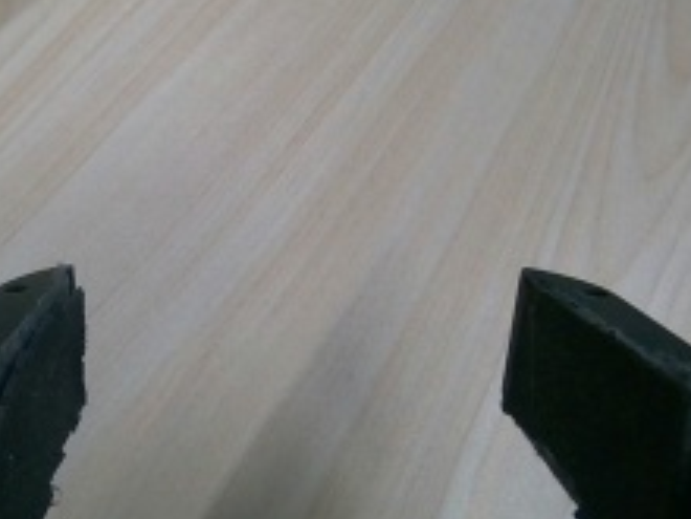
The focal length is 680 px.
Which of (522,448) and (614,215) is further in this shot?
(614,215)

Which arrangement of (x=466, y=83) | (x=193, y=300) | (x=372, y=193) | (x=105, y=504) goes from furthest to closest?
(x=466, y=83) → (x=372, y=193) → (x=193, y=300) → (x=105, y=504)

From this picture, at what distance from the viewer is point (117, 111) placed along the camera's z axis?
16.4 centimetres

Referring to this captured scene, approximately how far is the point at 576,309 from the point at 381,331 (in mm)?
71

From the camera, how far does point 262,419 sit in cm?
13.9

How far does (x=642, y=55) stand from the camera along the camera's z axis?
22.2 centimetres

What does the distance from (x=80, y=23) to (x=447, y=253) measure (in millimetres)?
112

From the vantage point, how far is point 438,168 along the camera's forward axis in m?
0.181

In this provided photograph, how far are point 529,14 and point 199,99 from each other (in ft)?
0.355

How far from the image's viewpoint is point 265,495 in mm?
132

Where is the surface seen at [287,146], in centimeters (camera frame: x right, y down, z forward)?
(-1.5, -2.8, 17.2)

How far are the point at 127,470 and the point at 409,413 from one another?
0.060 metres

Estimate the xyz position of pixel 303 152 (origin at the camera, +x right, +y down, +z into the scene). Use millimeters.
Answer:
(-11, -27, 173)

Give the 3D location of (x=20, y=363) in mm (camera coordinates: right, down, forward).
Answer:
(-35, 11, 69)

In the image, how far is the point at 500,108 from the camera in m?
0.197

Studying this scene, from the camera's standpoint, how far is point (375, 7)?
0.667 feet

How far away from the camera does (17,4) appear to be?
171 millimetres

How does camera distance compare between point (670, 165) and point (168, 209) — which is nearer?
point (168, 209)

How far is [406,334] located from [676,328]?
68 millimetres

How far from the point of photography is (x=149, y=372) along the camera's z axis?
0.137m

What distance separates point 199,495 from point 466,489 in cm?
5.5

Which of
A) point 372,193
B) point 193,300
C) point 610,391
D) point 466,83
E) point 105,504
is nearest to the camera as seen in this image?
point 610,391

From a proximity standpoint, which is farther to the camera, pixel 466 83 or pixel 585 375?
pixel 466 83
